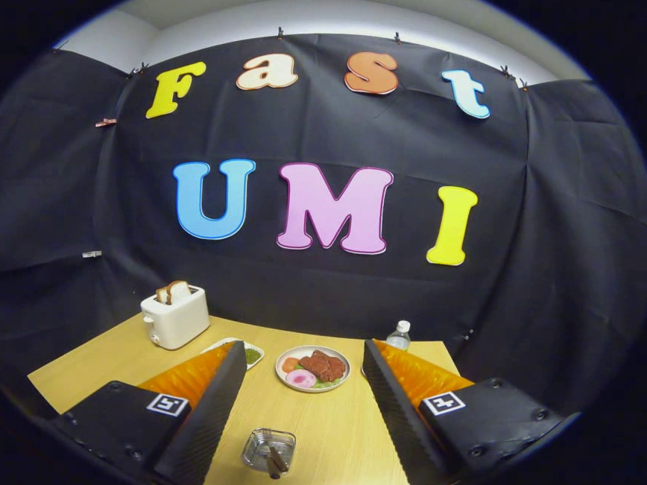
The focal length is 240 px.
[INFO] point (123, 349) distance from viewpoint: 48.8 centimetres
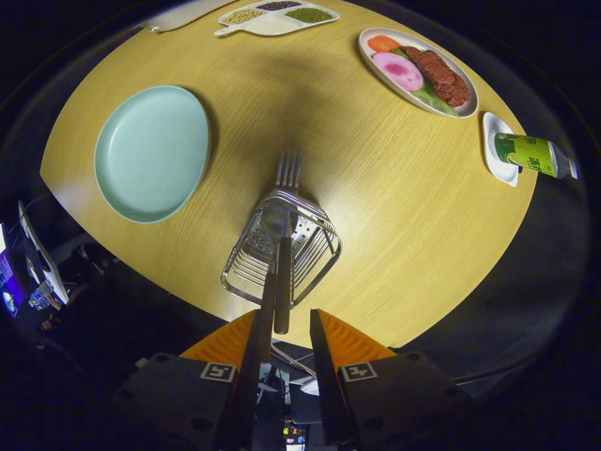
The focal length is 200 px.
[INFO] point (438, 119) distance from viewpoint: 19.8 centimetres
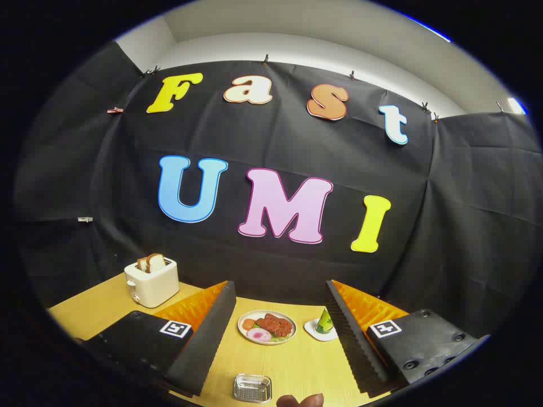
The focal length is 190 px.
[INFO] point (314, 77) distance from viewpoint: 67.4 centimetres
